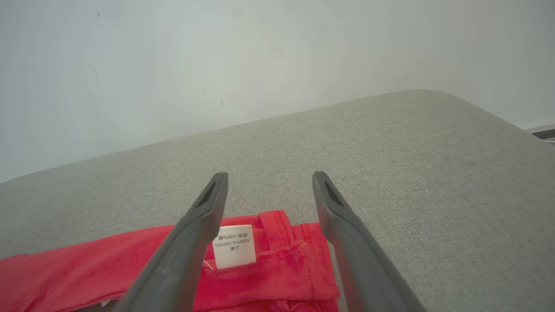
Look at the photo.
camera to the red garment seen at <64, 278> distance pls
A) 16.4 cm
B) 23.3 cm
A
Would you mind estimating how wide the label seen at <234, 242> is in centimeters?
2.6 cm
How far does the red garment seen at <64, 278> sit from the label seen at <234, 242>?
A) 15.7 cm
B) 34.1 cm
A
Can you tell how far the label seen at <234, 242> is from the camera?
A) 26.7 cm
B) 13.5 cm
B
